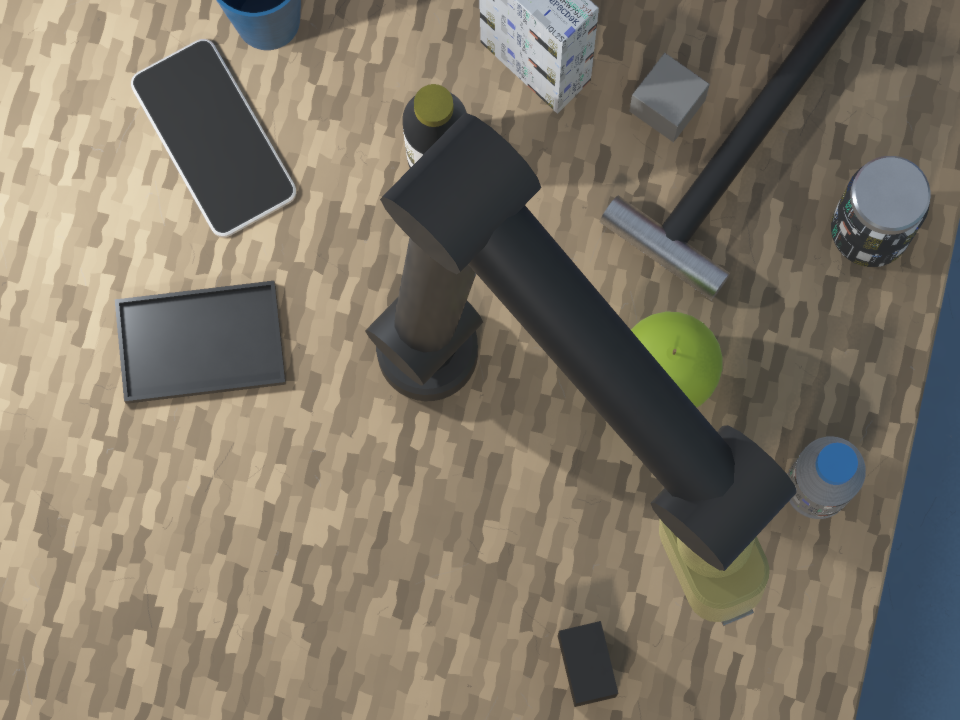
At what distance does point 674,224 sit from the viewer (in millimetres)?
1942

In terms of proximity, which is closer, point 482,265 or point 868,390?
point 482,265

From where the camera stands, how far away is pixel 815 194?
77.64 inches

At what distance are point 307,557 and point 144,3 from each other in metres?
0.483

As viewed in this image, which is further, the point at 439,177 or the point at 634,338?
the point at 634,338

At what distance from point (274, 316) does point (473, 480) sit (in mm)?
207

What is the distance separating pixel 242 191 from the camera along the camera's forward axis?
196.8 centimetres

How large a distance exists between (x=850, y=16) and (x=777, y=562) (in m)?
0.452

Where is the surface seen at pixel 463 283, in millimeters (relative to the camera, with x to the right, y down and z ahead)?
(-10, -49, 1540)

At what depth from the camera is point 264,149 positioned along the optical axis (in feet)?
6.481

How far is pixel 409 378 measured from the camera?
6.260ft

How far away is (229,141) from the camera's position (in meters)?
1.977

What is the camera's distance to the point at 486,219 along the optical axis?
1.339 metres

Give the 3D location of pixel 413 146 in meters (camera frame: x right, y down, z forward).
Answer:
(-0.052, -0.166, 1.889)

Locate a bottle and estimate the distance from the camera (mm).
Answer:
[826,477], 1806 mm

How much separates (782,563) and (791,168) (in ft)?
1.062

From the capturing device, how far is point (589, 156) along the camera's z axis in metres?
1.980

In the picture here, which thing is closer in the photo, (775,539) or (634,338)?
(634,338)

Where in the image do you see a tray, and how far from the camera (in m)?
[200,342], 1.948 m
